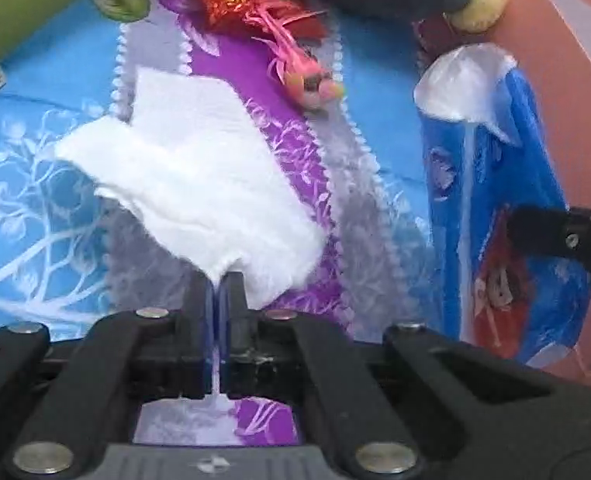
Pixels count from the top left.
[request] Is pixel x=125, y=88 less than 7 inches from the camera? Return a boolean.
[reply] False
[request] Estimate depth: pixel x=438, y=414.
[reply] Roughly 2.9 inches.
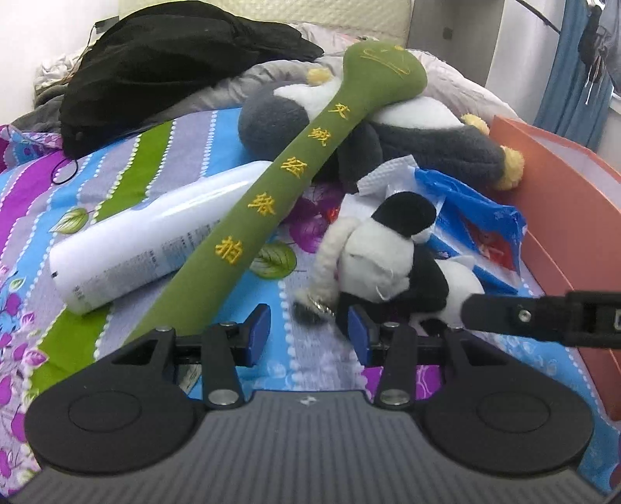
[request] Is pixel x=108, y=249 less than 10 inches from the camera? Return a boolean.
[reply] True
[request] Estimate depth: pixel x=461, y=198.
[reply] Roughly 7.8 inches.
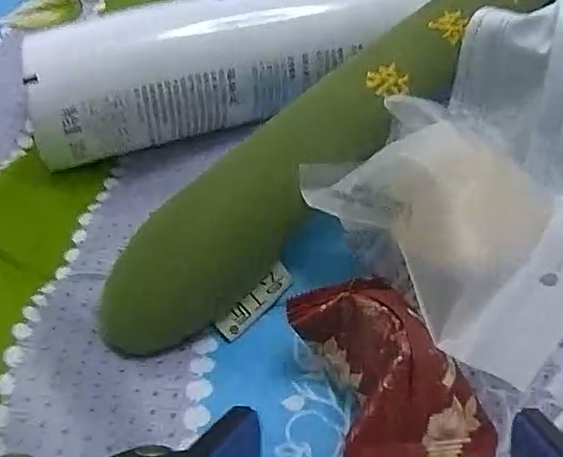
[request] Is pixel x=241, y=166 less than 11 inches from the camera? Return a boolean.
[reply] True
[request] Estimate depth: pixel x=49, y=347.
[reply] Roughly 7.1 inches.
